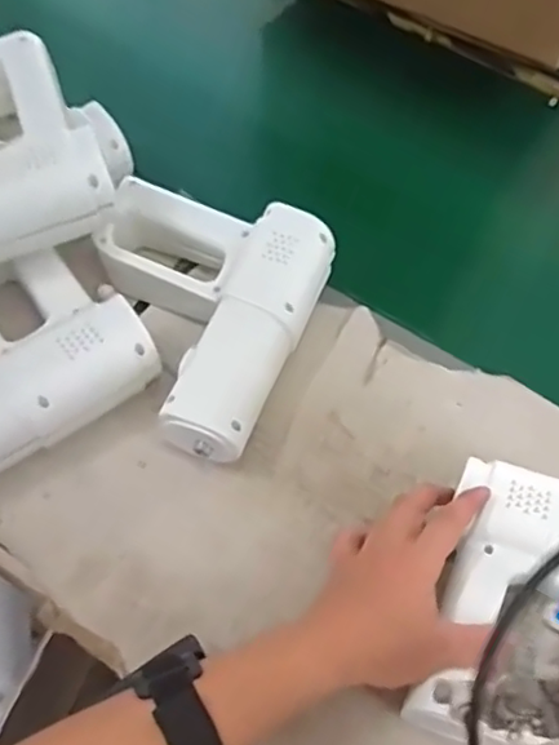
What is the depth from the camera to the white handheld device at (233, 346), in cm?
55.8
